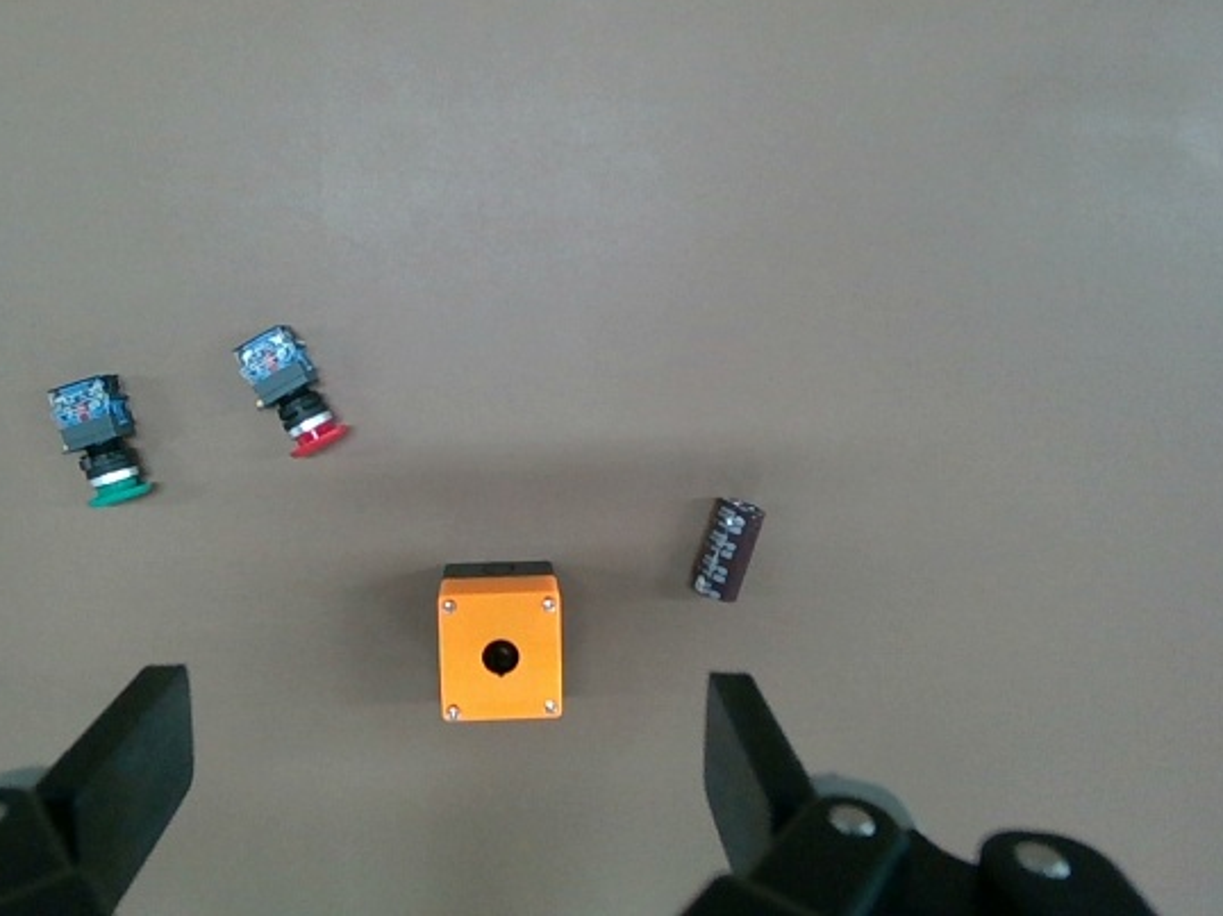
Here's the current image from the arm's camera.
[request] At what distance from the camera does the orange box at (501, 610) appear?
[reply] Around 51.5 cm.
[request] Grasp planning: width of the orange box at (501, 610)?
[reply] Around 7.1 cm.
